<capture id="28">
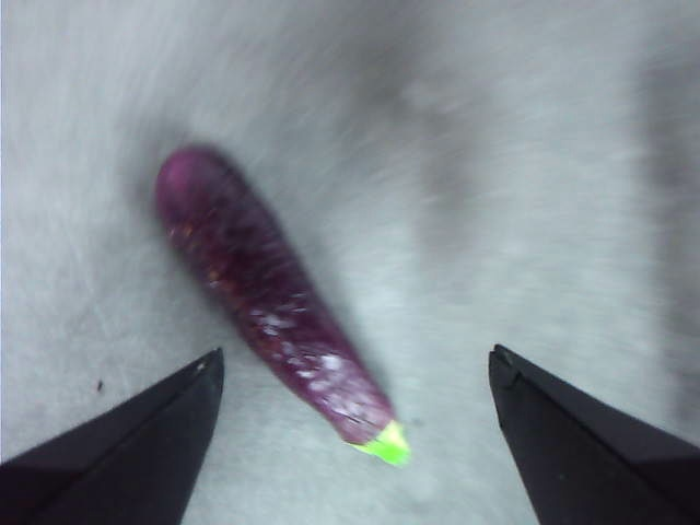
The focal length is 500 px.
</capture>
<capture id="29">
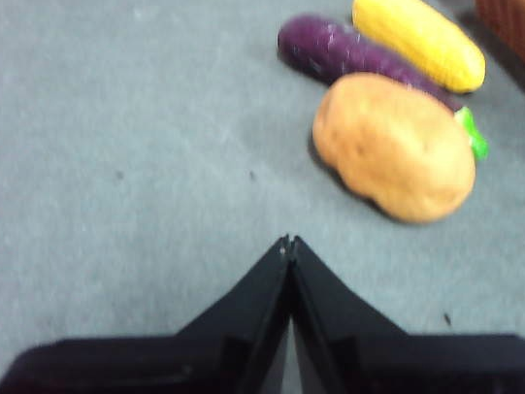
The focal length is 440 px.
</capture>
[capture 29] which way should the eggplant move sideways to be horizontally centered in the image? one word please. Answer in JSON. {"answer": "left"}
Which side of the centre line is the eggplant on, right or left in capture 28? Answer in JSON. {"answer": "left"}
